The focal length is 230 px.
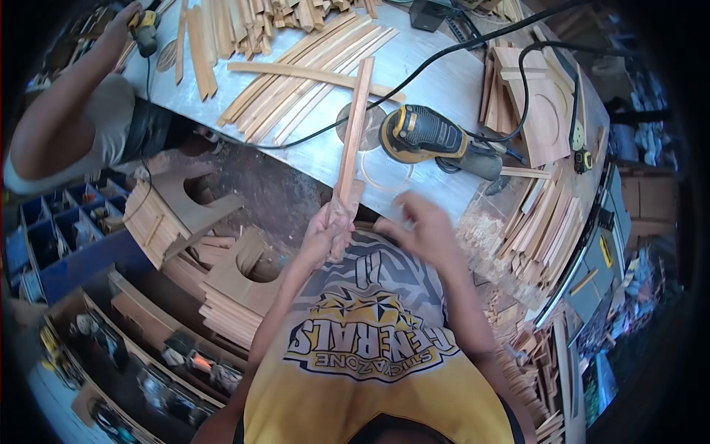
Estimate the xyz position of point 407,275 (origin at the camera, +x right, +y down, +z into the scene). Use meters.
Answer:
(0.119, 0.082, 0.428)

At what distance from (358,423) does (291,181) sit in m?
1.269

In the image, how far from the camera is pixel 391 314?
282mm

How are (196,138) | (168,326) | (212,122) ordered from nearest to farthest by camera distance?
(212,122) → (168,326) → (196,138)

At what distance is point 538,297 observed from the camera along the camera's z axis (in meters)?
0.573

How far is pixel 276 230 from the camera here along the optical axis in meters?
1.367

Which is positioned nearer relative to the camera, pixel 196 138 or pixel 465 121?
pixel 465 121

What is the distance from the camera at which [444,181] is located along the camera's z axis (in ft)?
1.551

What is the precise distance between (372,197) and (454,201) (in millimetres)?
200

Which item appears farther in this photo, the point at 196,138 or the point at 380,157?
the point at 196,138

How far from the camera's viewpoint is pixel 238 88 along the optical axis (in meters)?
0.396

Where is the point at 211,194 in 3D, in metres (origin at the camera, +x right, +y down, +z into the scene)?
(-0.865, -0.251, 1.278)

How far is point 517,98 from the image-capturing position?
0.279 m

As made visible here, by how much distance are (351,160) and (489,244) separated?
0.422m

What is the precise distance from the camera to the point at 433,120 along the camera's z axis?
310 millimetres

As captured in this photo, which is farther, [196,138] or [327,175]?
[196,138]

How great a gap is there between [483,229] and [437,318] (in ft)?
0.897

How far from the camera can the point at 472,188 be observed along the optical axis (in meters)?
0.477

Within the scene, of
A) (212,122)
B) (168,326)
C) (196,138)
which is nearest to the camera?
(212,122)

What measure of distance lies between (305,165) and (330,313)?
315 millimetres

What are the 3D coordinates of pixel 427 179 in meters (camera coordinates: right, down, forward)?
(0.180, -0.118, 0.473)

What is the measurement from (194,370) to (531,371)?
2491 mm

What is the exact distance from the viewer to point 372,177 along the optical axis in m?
0.474
